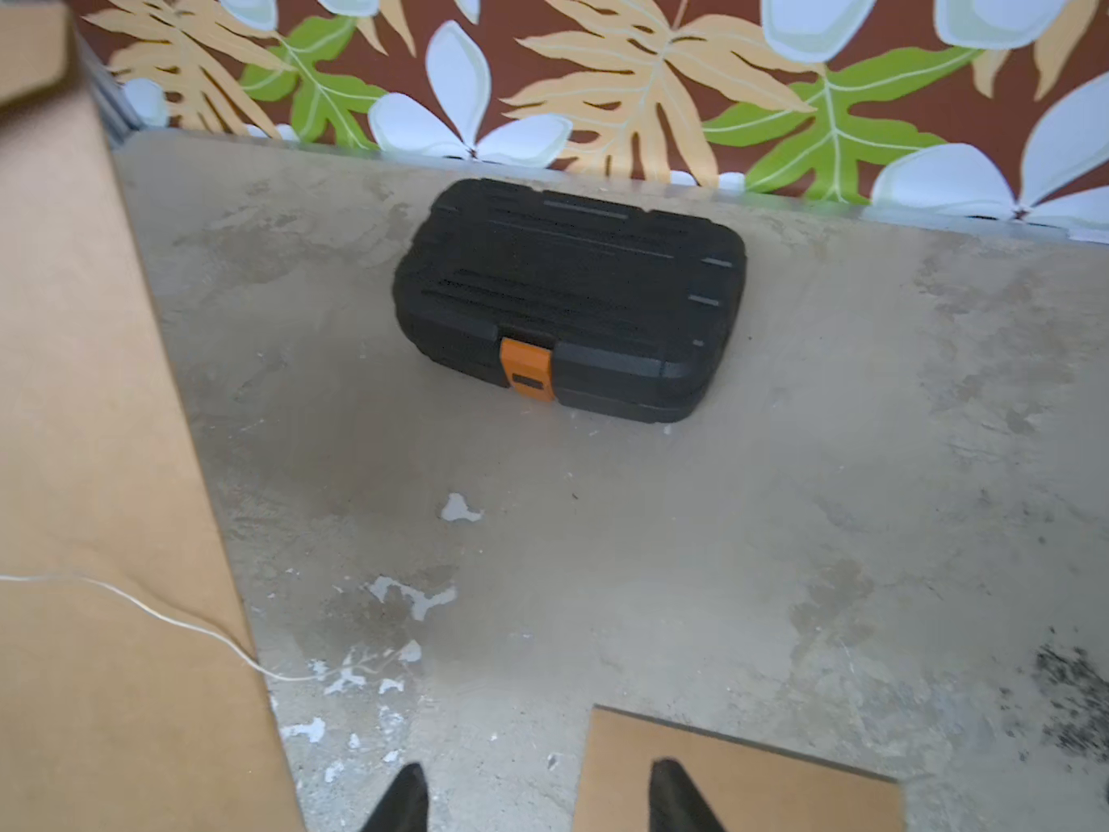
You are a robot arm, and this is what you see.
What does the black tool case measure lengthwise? Best guess, 24.8 cm.
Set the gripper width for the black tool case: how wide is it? My estimate is 15.0 cm.
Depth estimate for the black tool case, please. The camera is 38.6 cm from the black tool case.
